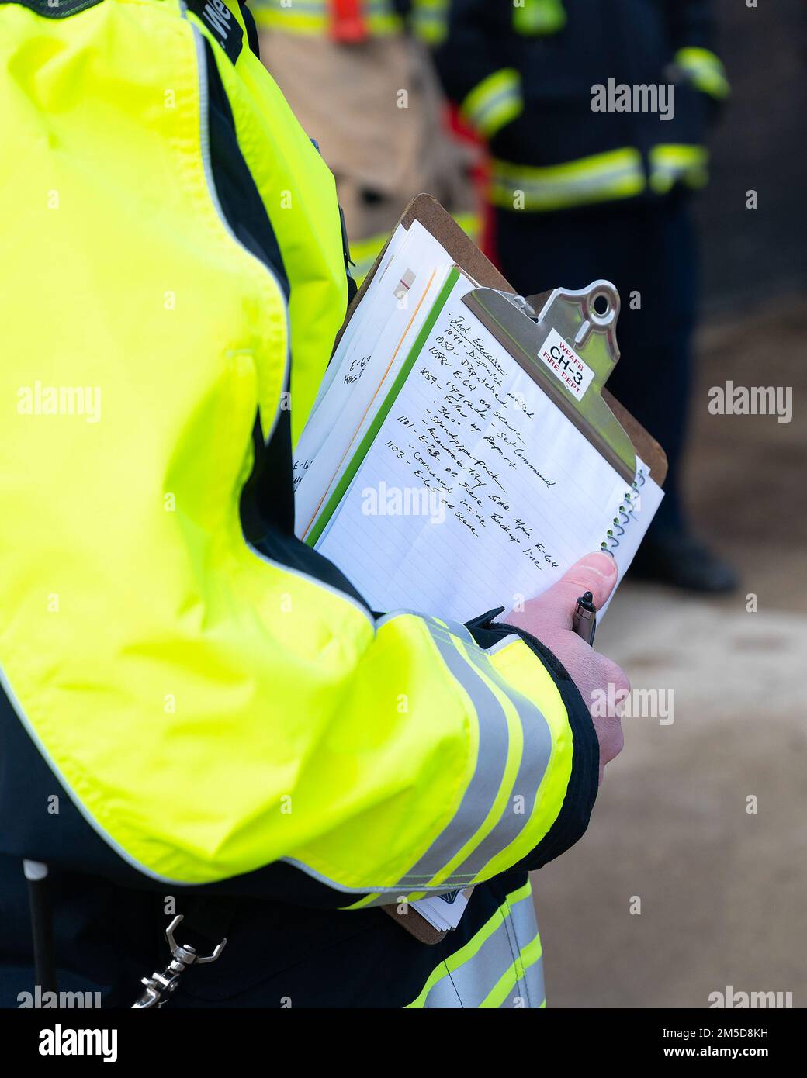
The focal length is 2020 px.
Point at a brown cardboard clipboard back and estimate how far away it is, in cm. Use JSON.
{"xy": [488, 281], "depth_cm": 109.1}
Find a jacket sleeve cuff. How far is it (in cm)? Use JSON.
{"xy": [580, 741], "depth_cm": 99.5}
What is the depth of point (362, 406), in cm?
106.5
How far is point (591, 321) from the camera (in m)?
1.108
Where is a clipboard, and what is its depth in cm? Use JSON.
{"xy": [524, 345], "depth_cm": 108.0}
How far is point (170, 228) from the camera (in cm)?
87.4
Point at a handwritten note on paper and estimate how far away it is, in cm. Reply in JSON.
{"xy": [469, 485], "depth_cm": 107.5}
